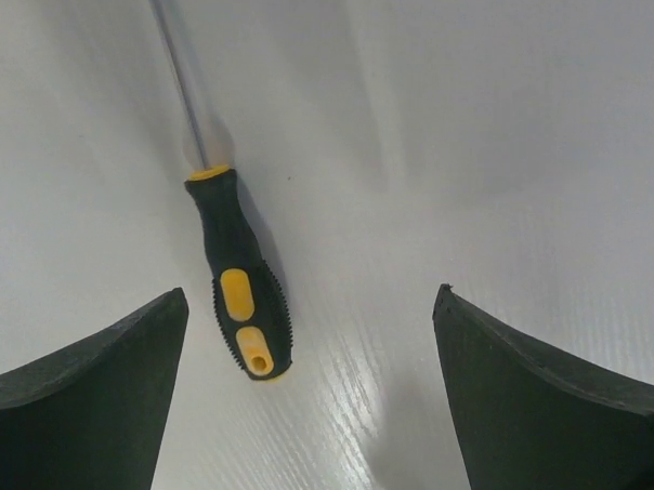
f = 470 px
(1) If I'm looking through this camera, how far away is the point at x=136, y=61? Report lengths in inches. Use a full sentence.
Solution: The distance from the camera to the point at x=136, y=61 is 5.8 in.
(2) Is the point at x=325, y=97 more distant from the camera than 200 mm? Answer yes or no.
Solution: No.
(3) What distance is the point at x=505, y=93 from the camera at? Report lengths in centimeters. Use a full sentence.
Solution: The point at x=505, y=93 lies at roughly 15.4 cm from the camera.
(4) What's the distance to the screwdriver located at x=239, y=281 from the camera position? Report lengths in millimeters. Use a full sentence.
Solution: From the viewpoint of this photo, the screwdriver located at x=239, y=281 is 158 mm away.
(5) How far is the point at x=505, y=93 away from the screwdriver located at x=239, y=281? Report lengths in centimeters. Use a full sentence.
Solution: The real-world distance between the point at x=505, y=93 and the screwdriver located at x=239, y=281 is approximately 10.8 cm.
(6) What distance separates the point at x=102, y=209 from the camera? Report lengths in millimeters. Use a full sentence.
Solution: Along the camera's viewing axis, the point at x=102, y=209 is 167 mm out.
